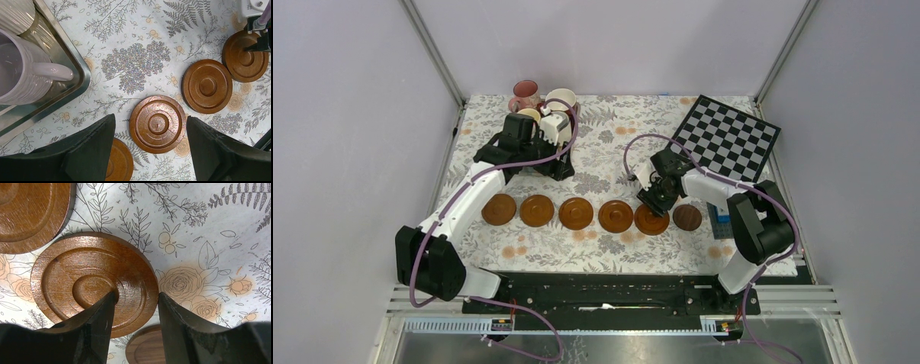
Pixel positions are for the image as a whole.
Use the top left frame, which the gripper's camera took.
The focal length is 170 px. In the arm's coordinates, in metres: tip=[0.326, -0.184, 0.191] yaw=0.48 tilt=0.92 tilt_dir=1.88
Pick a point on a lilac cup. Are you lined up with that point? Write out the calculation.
Lilac cup: at (5, 72)
Where the gripper would land if lowered straight down: (131, 112)
Error right in the picture ~ -0.200 m
Error up in the picture ~ 0.061 m
Picture right, in the arm's axes = (cos(yaw), sin(yaw)) = (cos(0.48), sin(0.48)) = (0.887, 0.462)
Picture up, in the arm's axes = (-sin(yaw), cos(yaw)) = (-0.462, 0.887)
Move = error right * picture right + error up * picture up = -0.200 * (0.887, 0.462) + 0.061 * (-0.462, 0.887) = (-0.206, -0.038) m
Goal = tip + move = (0.326, -0.184) + (-0.206, -0.038) = (0.120, -0.222) m
Distance to move = sqrt((-0.206)**2 + (-0.038)**2) = 0.209 m
Lined up (within 0.02 m)? 0.209 >= 0.02, so no
